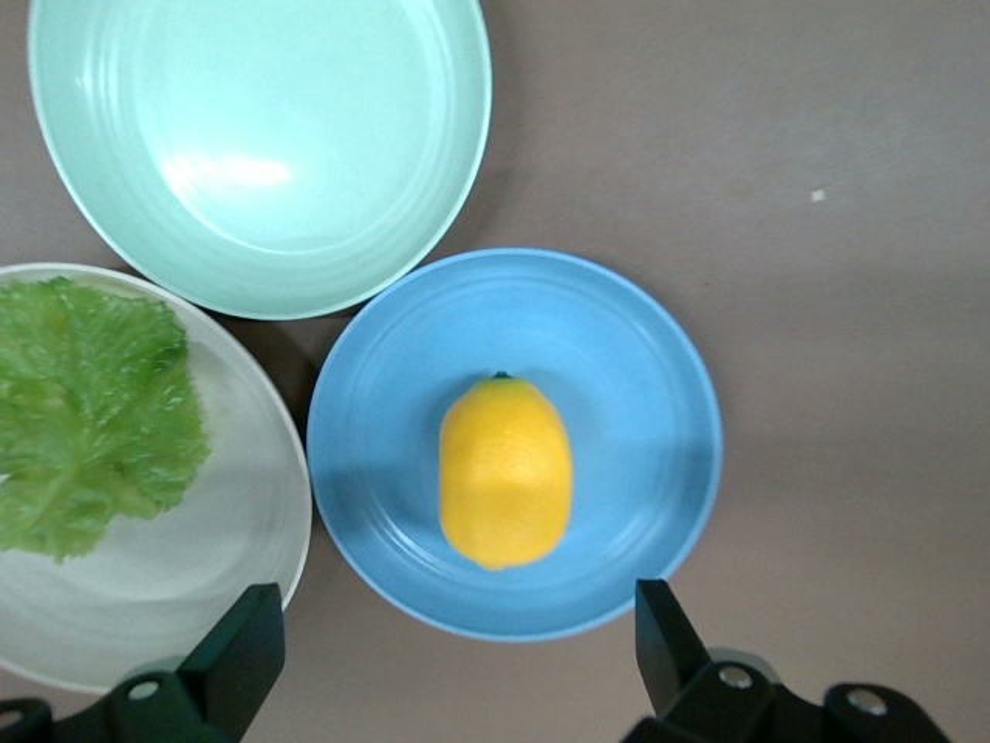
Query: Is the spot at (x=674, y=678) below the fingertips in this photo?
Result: Yes
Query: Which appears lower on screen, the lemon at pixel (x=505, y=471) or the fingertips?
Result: The fingertips
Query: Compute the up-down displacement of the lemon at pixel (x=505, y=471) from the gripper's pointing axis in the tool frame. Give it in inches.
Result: Up by 0.3 inches
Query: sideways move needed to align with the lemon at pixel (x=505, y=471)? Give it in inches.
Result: Right by 0.6 inches
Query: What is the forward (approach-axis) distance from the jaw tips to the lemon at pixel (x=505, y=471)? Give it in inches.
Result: 3.6 inches
